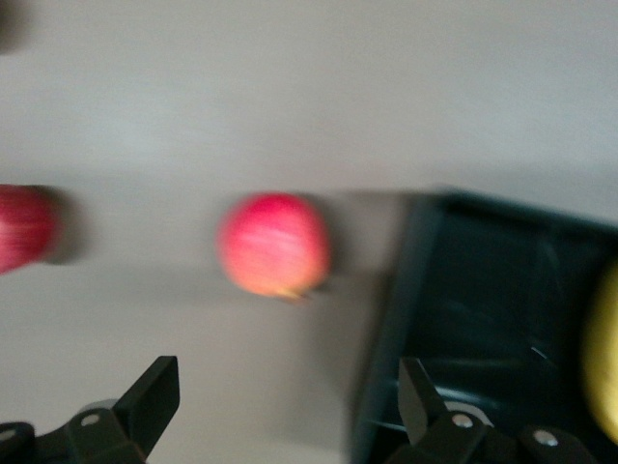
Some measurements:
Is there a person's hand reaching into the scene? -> No, there's no hand in view.
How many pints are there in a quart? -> Two pints
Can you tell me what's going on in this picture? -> A gripper's two black fingers hover over a pale surface with reddish round fruits on it, next to a dark bin with something yellow inside.
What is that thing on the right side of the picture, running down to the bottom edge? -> It's a dark, open container that looks like a bin or tray.
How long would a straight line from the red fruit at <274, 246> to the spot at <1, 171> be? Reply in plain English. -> The distance from the red fruit at <274, 246> to the spot at <1, 171> is 0.264 metres.
